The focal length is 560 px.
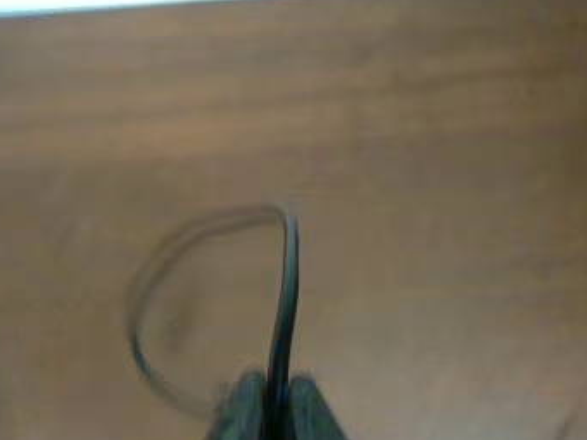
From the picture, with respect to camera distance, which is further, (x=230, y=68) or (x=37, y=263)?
(x=230, y=68)

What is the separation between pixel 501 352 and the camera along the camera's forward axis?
42.9 cm

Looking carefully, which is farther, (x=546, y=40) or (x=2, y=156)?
(x=546, y=40)

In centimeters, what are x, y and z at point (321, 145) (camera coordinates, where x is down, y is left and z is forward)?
(-6.1, -2.3, 45.9)

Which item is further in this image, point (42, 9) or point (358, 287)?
point (42, 9)

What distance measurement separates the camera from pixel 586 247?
45.0cm

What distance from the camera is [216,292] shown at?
1.411 feet

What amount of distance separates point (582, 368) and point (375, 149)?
0.23 meters

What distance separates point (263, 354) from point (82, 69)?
0.28 m

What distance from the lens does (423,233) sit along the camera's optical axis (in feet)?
1.47

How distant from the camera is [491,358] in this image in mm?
429

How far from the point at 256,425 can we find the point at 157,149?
0.40 m

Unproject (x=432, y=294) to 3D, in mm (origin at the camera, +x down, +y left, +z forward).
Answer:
(57, -107, 437)

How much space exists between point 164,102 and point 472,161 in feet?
0.85

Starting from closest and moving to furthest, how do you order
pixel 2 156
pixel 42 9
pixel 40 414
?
1. pixel 40 414
2. pixel 2 156
3. pixel 42 9

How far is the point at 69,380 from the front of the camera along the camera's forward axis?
41.2 centimetres

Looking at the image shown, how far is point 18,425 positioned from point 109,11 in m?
0.34

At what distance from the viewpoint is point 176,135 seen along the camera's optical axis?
455 mm

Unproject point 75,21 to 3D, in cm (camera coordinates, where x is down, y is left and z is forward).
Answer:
(-17.2, 18.9, 47.3)

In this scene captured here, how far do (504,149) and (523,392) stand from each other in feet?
0.63

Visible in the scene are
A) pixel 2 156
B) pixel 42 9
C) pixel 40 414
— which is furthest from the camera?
pixel 42 9

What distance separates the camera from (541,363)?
42.9 cm

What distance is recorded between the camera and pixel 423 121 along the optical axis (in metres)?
0.47
